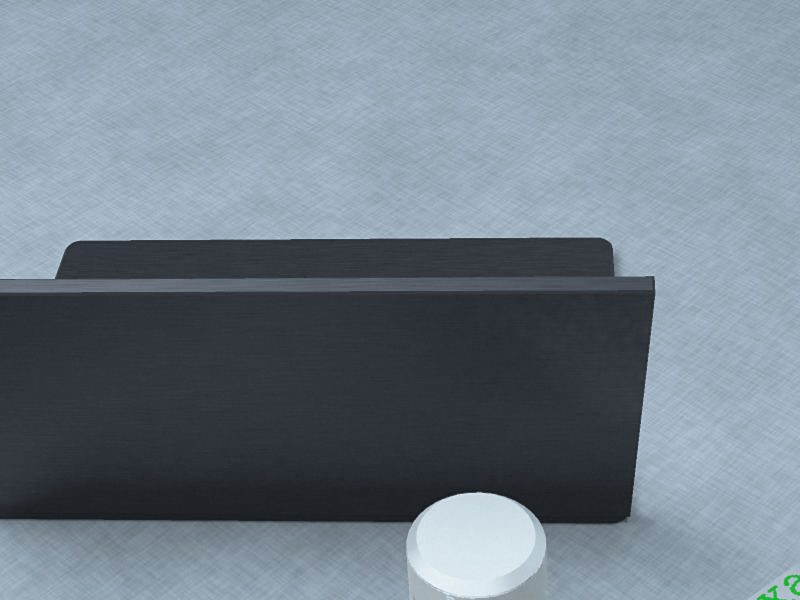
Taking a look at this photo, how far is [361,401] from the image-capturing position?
713mm

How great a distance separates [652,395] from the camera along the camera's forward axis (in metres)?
0.877

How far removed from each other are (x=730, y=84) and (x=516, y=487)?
1.452 feet

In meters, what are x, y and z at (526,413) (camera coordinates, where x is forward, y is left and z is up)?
(0.716, -0.055, -0.049)

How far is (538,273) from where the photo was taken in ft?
3.100

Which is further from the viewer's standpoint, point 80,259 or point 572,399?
point 80,259

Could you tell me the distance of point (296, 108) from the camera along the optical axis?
1.119 metres

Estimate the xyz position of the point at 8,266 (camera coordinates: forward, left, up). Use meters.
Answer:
(0.997, 0.236, 0.020)

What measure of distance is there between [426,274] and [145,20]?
0.393 meters

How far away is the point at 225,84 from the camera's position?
1148 mm

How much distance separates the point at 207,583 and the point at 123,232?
0.298 m

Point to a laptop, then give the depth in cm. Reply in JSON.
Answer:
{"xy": [322, 379], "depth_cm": 69.8}

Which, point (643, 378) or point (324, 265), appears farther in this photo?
point (324, 265)

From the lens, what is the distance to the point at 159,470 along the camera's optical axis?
0.777 meters

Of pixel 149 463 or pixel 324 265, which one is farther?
pixel 324 265

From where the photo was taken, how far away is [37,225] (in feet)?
3.374

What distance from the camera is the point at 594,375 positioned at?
68.6cm

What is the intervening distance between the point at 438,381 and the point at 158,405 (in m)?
0.126
